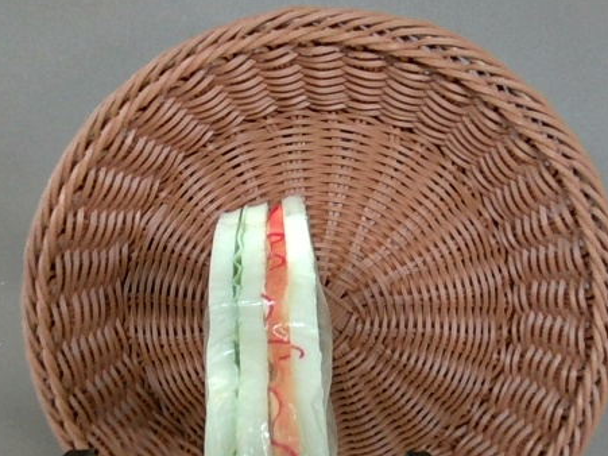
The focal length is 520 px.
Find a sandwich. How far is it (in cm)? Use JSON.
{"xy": [268, 366], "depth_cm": 21.4}
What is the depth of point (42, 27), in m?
0.286
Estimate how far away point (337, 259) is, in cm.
29.0
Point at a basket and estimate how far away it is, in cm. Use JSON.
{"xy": [464, 231], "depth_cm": 28.1}
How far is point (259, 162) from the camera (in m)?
0.282
